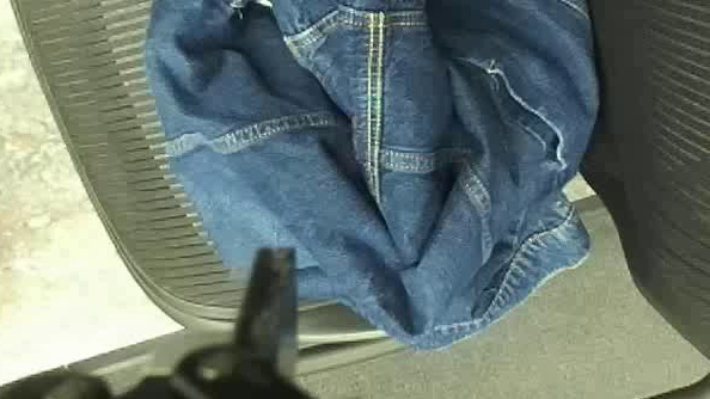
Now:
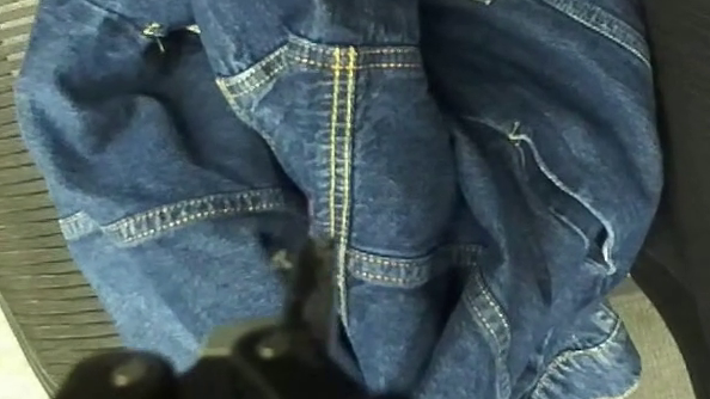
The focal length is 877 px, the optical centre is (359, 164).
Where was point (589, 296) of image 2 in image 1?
[549, 187]
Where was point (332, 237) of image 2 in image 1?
[369, 141]
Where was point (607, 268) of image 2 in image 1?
[560, 165]
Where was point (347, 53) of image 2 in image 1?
[378, 16]
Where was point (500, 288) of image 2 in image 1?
[483, 172]
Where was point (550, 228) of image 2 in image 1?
[518, 135]
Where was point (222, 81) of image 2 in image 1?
[288, 38]
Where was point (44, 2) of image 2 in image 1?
out of view
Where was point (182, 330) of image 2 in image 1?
[261, 214]
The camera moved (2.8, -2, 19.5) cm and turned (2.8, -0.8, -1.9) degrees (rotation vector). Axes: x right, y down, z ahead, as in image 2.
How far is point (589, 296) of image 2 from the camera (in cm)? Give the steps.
Match in image 1: (549, 187)
Lens distortion: small
Corrected for the turn = (549, 187) rotated by (-2.8, 0.8, 1.9) degrees = (561, 237)
Disparity in y = 237 - 296 = -59 px
Pixels from centre = 237 - 164 = 73 px
Depth = (focal length × move down - pixels from centre × move ahead) / disparity = (877 × (-2) - 73 × 19.5) / (-59) = (-1754 - 1423.5) / (-59) = -3177.5 / (-59) = 53.9 cm
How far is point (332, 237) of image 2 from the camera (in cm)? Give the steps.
Match in image 1: (369, 141)
Lens distortion: small
Corrected for the turn = (369, 141) rotated by (-2.8, 0.8, 1.9) degrees = (381, 184)
Disparity in y = 184 - 237 = -53 px
Pixels from centre = 184 - 164 = 20 px
Depth = (focal length × move down - pixels from centre × move ahead) / disparity = (877 × (-2) - 20 × 19.5) / (-53) = (-1754 - 390) / (-53) = -2144 / (-53) = 40.5 cm
